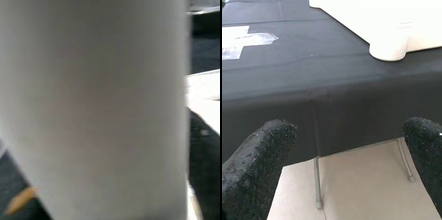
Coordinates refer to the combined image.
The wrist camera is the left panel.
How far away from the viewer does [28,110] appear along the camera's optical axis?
53 mm

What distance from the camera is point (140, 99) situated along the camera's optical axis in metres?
0.051

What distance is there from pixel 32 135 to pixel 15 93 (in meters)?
0.014

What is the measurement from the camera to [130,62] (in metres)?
0.047

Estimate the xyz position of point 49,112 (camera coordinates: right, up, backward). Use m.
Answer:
(-0.017, -0.001, -0.052)

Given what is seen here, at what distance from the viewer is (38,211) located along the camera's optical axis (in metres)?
0.066

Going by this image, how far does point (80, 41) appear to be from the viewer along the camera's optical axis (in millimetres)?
44

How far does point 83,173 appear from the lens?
0.062 meters

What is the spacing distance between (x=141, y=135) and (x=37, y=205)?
1.83 inches

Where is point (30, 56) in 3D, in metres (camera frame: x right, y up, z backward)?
(-0.020, 0.013, -0.046)

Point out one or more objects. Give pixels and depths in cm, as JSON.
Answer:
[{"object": "thick white table leg", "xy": [92, 105], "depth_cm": 5.0}]

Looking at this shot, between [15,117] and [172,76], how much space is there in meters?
0.047

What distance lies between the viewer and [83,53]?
0.045 m

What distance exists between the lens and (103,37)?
0.143ft
